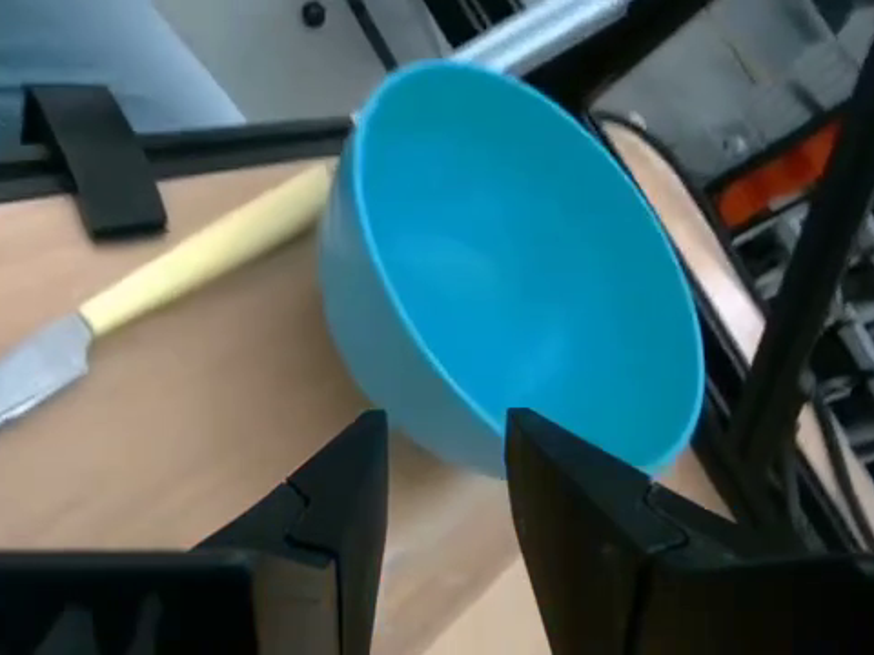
### Robot, is the bowl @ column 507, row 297 under 0.33 metres from your finger tips? True or false?
True

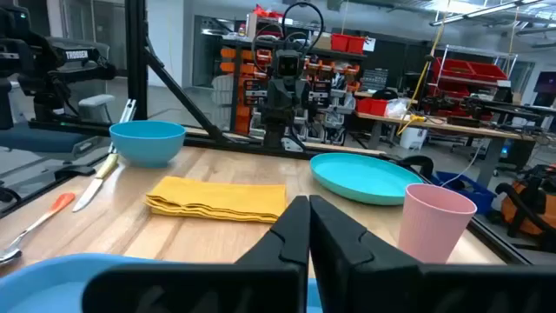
### Robot, is the cloth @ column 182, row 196 under 0.2 metres from your finger tips? True or false?
False

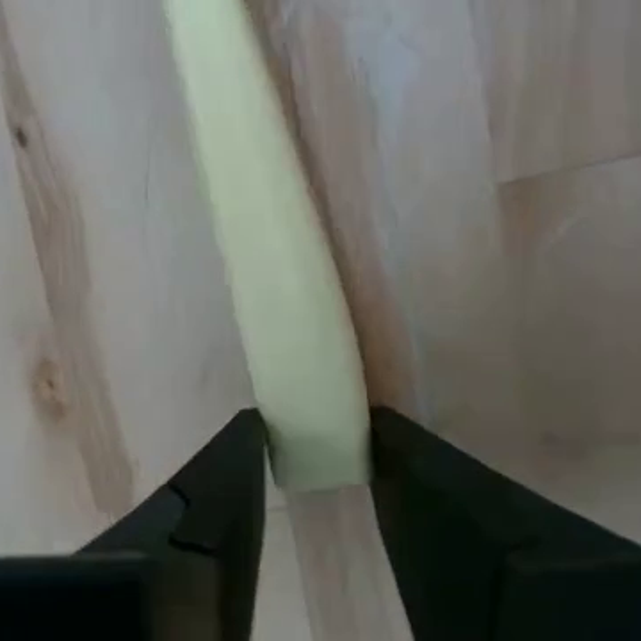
### Robot, is the pale yellow handle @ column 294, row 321 under 0.013 metres from your finger tips? True or false?
False

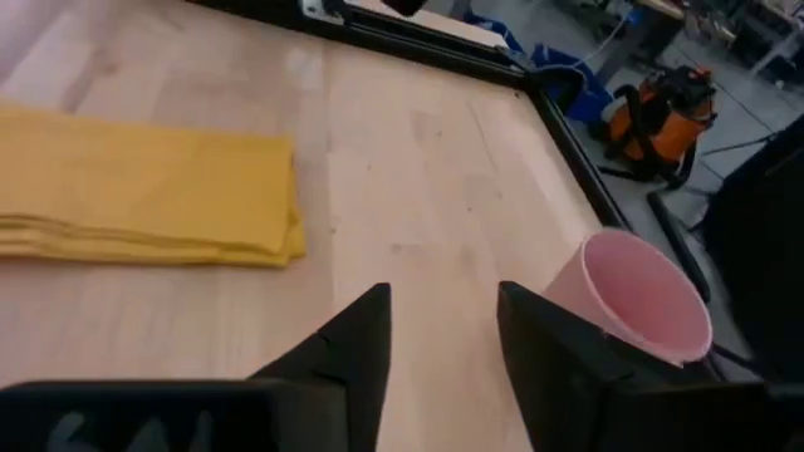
### Robot, is the cloth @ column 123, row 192 under 0.6 metres from your finger tips? True or false?
True

